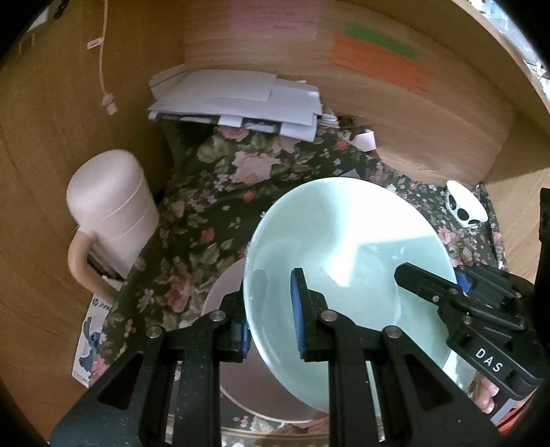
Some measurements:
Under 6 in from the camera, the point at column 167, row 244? no
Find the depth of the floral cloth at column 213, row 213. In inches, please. 11.3
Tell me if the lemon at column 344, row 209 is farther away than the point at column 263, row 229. can't see any lemon
